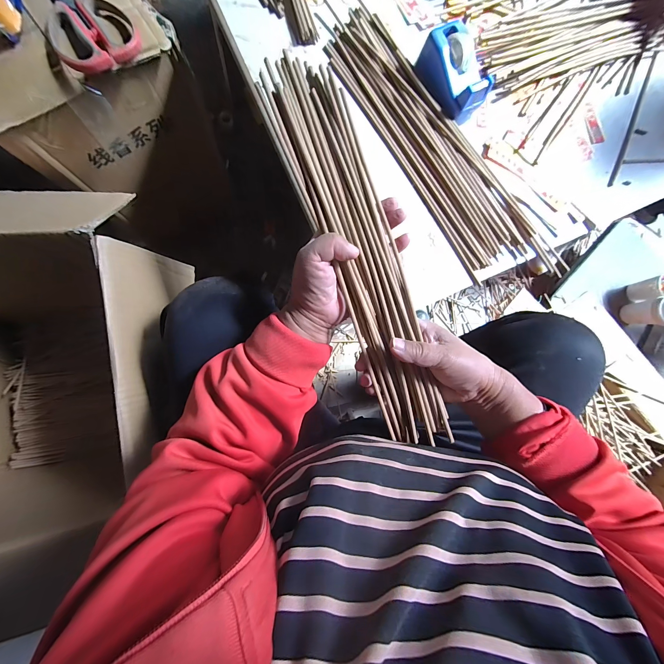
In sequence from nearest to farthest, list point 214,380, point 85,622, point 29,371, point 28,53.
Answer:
point 85,622, point 214,380, point 28,53, point 29,371

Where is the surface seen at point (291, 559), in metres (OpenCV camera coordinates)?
(-0.022, 0.124, 0.158)

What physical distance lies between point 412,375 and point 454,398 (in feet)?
0.17

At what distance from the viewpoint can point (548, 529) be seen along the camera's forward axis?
18.9 centimetres

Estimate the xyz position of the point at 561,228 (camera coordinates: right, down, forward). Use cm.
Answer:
(32.3, -14.5, 40.6)

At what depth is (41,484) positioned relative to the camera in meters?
0.56

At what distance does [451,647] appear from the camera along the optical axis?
12.8 cm

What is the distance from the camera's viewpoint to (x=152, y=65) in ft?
1.35

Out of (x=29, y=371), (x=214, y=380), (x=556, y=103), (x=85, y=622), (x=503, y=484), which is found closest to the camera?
(x=85, y=622)

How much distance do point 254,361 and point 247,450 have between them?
82 millimetres

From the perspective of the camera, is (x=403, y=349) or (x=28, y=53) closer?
(x=403, y=349)

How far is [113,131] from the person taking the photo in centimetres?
44.4

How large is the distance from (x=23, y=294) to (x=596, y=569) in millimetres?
993

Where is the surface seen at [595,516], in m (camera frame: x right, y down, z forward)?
(0.220, 0.154, 0.241)

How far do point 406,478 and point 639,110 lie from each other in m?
0.66

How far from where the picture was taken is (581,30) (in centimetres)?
42.5

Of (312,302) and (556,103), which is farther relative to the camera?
(556,103)

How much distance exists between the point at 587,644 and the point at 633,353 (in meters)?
0.74

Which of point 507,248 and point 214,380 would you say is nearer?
point 214,380

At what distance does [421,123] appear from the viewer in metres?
0.38

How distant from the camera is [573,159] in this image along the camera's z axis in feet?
1.38

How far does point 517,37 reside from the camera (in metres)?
0.41

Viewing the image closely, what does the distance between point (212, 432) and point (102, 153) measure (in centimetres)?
49.9
